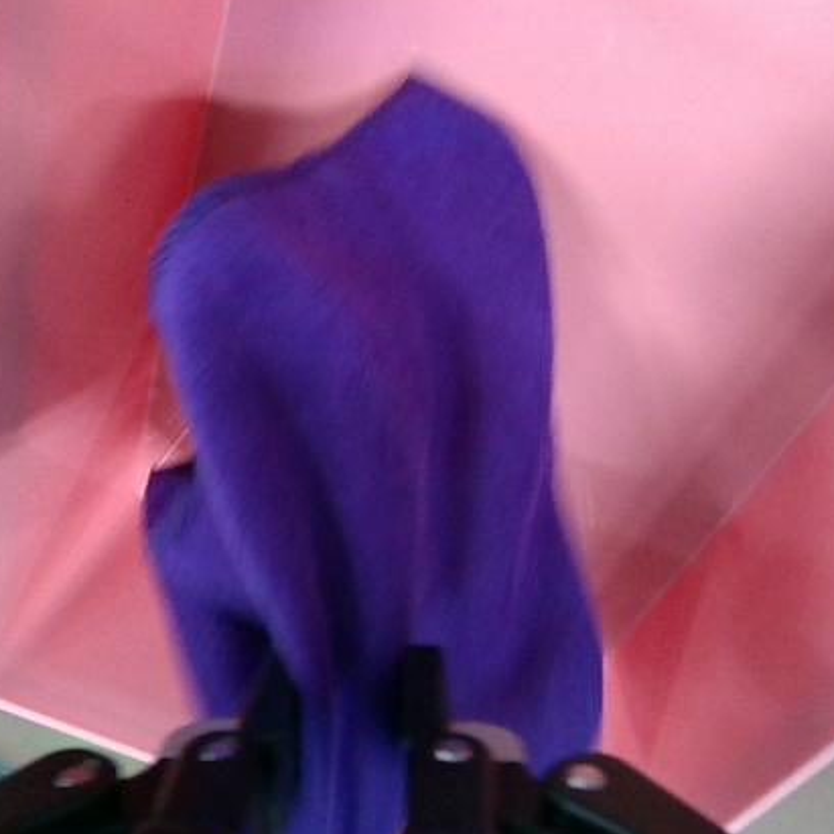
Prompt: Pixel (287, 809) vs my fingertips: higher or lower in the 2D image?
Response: Lower.

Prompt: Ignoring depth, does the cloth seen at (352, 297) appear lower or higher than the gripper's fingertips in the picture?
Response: Higher.

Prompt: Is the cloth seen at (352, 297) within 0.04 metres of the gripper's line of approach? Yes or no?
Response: No.

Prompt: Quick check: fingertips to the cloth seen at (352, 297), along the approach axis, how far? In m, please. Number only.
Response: 0.006

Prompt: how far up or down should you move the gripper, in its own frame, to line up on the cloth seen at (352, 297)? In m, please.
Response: up by 0.082

